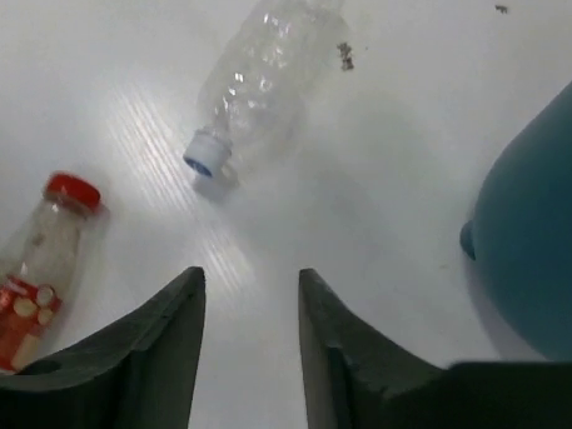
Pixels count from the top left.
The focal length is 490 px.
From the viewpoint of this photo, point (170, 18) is 0.45 meters away.
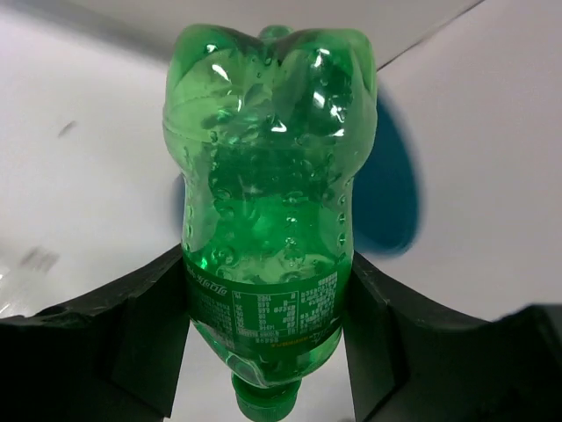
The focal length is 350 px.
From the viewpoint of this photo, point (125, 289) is 0.09 meters away.
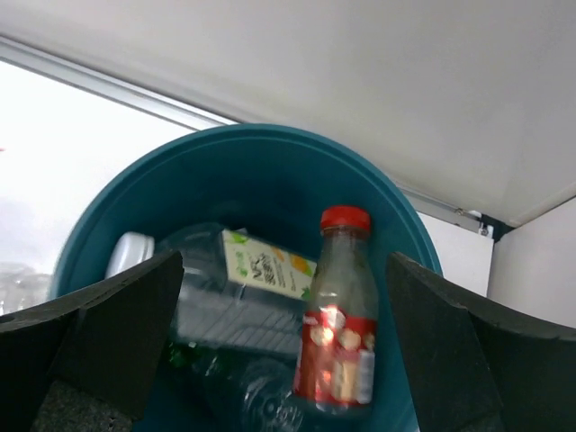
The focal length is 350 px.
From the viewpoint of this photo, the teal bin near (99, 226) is 0.24 meters away.
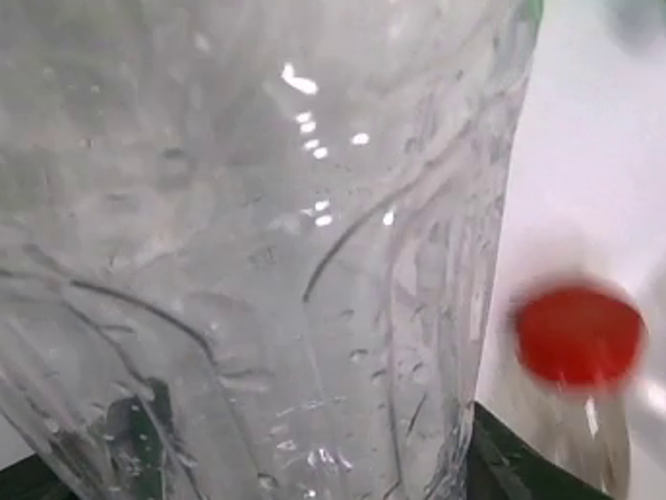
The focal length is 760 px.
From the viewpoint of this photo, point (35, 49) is 0.13 meters away.
